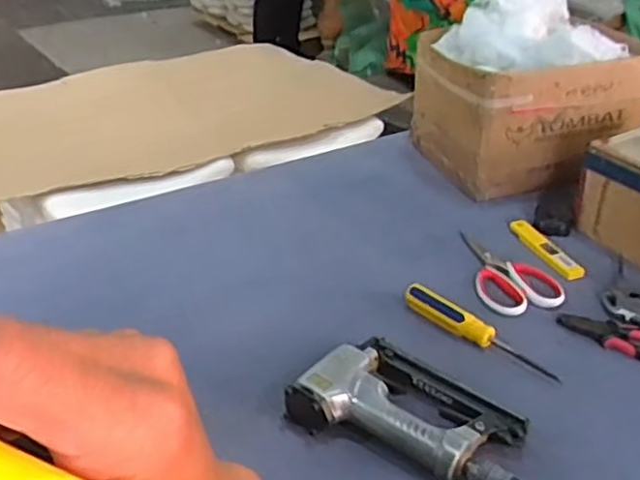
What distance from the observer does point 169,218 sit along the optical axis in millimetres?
1016

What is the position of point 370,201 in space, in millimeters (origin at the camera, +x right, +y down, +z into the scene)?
(76, -57, 1047)

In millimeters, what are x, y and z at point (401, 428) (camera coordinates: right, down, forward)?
(73, 170, 627)

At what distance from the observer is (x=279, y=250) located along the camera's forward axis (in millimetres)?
938

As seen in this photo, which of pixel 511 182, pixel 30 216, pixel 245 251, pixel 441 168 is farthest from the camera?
pixel 30 216

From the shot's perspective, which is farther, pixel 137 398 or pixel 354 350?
pixel 354 350

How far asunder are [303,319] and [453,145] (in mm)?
405

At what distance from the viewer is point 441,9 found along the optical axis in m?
2.257

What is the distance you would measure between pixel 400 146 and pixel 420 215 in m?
0.285

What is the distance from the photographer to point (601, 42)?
994mm

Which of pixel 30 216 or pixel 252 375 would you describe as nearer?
pixel 252 375

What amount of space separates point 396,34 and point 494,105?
1.584 m

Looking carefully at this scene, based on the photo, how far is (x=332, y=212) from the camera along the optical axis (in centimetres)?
101.4

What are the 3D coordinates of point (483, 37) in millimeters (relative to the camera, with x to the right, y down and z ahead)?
(253, -314, 1074)

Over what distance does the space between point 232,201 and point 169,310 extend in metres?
0.246

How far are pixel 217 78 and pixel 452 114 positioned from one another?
1470mm

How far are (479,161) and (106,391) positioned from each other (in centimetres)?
92.4

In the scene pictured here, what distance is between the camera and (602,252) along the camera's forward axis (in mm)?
896

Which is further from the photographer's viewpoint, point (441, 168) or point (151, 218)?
point (441, 168)

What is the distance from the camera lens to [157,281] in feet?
2.947

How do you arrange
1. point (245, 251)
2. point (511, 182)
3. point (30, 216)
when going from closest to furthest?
1. point (245, 251)
2. point (511, 182)
3. point (30, 216)

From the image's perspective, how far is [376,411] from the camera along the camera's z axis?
64.1 cm

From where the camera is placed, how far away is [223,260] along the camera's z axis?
91.9 cm
